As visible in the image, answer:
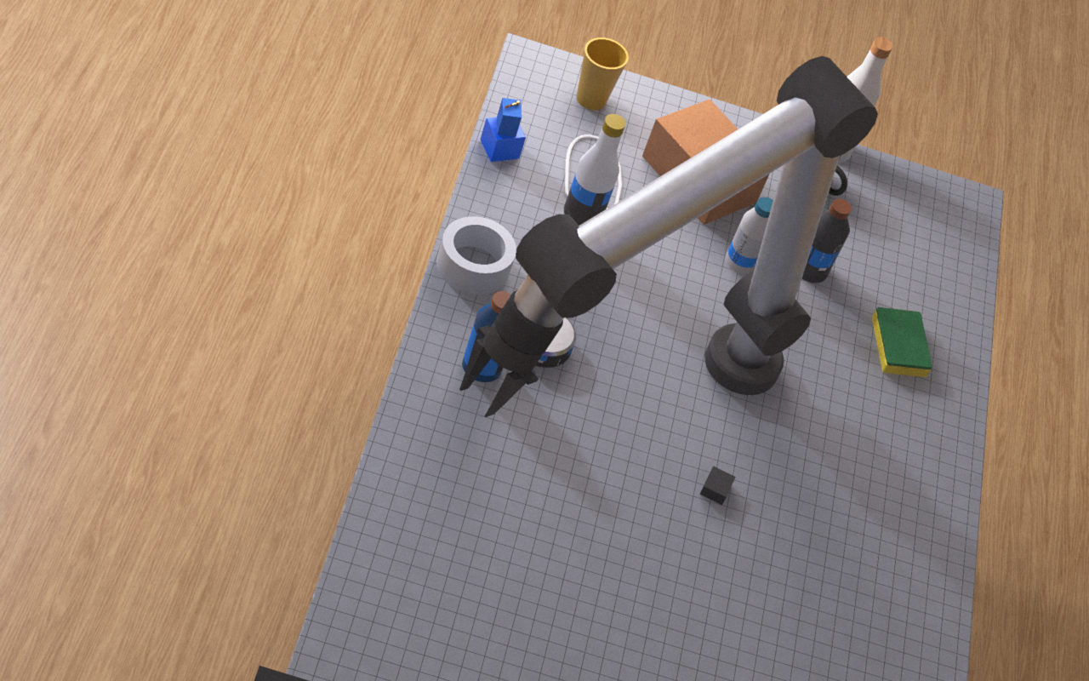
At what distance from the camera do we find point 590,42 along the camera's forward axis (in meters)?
3.064

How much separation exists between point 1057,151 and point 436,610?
93.05 inches

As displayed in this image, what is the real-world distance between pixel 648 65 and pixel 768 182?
45.61 inches

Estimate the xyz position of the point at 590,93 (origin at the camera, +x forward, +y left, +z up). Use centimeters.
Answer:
(308.4, -7.1, 38.6)

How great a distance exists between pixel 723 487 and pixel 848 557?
0.194 m

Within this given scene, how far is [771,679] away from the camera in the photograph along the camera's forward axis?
2.520 meters

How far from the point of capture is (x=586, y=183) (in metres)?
2.828

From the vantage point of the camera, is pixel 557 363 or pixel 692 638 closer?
pixel 692 638

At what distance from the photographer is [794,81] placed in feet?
7.777

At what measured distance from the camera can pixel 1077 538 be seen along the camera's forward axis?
3.640 meters

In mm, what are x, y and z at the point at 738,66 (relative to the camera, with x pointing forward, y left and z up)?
(4264, -420, 591)

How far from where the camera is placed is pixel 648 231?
7.605ft

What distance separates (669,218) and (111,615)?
127.0 centimetres

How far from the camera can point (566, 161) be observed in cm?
302.3

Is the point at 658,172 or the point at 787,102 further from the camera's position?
the point at 658,172

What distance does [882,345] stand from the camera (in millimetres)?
2909

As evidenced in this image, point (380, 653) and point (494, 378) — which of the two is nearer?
point (380, 653)
